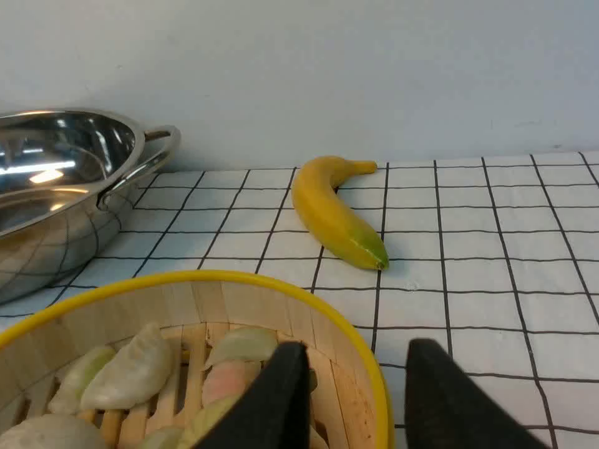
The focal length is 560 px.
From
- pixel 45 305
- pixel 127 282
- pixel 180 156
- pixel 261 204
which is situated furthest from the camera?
pixel 180 156

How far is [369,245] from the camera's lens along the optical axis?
40.5cm

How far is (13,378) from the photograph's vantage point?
12.12 inches

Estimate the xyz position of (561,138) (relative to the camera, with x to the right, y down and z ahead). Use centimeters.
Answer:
(25.1, -8.3, 53.2)

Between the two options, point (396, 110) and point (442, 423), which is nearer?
point (442, 423)

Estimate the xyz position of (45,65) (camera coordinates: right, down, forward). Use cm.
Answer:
(-23.5, -14.8, 54.6)

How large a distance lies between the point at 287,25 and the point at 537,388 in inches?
14.03

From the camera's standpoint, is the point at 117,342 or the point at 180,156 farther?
the point at 180,156

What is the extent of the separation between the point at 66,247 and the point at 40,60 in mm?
217

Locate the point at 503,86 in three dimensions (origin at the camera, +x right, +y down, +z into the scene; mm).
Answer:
(186, -125, 508)

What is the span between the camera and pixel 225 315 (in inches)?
13.60

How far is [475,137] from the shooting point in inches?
21.30

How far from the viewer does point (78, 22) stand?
0.518 m

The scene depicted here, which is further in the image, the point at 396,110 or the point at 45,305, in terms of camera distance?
the point at 396,110

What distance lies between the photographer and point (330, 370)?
0.969 ft

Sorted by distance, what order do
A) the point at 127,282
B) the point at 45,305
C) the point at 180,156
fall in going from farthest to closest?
the point at 180,156 > the point at 45,305 > the point at 127,282

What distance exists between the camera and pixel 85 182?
56.4 centimetres

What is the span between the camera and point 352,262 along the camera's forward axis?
0.417m

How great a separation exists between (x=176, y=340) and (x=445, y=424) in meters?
0.277

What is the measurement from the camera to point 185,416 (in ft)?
0.980

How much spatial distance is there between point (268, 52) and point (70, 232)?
0.231m

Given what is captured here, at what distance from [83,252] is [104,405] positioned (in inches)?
6.84

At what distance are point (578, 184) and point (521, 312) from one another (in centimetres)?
19.0
